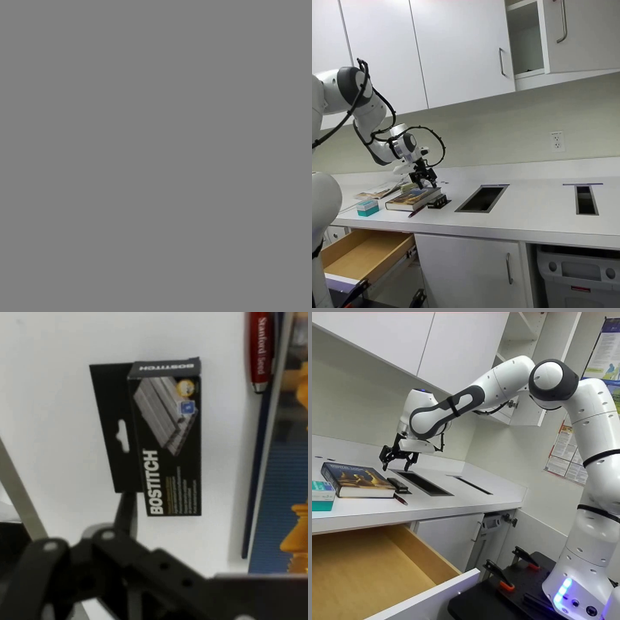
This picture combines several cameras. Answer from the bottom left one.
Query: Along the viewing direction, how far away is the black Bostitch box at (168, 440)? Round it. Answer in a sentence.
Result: Looking through the camera, the black Bostitch box at (168, 440) is about 18 cm away.
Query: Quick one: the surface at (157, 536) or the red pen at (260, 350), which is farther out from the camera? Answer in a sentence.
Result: Of the red pen at (260, 350) and the surface at (157, 536), the camera is farther from the surface at (157, 536).
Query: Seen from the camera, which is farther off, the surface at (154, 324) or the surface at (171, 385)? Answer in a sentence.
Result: Of the pair the surface at (154, 324) and the surface at (171, 385), the one farther out is the surface at (154, 324).
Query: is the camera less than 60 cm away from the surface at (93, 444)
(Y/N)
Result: Y
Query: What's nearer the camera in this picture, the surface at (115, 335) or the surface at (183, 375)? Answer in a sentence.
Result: Between the surface at (115, 335) and the surface at (183, 375), the one more in the foreground is the surface at (183, 375).
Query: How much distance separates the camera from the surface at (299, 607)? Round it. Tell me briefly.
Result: The surface at (299, 607) sits 8 cm from the camera.
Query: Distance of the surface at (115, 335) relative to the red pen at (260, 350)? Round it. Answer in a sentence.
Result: As the crow flies, the red pen at (260, 350) to the surface at (115, 335) is 9 cm.
